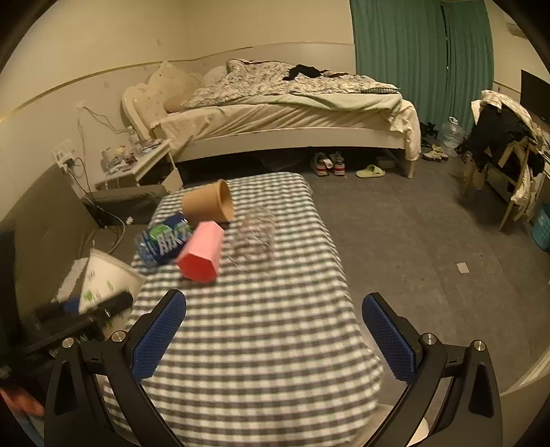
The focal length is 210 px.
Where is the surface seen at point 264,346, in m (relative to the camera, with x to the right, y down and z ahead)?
(-0.013, 0.150, 0.244)

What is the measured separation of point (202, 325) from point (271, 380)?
0.413ft

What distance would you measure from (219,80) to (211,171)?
31.69 inches

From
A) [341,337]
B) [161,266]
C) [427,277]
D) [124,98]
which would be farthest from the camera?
[124,98]

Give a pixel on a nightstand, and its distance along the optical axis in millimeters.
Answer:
[137,169], 932 millimeters

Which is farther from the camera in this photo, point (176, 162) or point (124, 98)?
point (176, 162)

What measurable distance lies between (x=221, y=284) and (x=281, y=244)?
12.3cm

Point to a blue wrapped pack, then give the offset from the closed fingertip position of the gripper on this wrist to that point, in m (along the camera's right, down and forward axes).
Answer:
[163, 241], offset (-0.198, -0.018, 0.207)

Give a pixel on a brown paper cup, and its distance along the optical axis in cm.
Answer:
[207,206], 37.6 cm

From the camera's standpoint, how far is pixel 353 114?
1150 millimetres

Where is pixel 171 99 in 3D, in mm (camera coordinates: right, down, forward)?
(-896, -1129, 1411)

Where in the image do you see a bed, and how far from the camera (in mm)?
[282, 117], 1215 mm

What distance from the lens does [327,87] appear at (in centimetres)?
114.2

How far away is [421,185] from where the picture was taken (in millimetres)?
1331

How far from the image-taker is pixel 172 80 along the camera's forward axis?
5.016 ft

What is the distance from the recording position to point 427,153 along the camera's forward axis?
5.388 feet

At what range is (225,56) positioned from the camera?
6.509 feet

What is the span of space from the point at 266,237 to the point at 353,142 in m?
1.203

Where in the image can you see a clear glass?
(254, 237)

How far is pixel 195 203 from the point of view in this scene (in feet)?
1.247

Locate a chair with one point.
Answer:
(509, 151)

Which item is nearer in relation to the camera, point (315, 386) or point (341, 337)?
point (315, 386)

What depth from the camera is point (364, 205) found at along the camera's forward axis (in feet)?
3.994
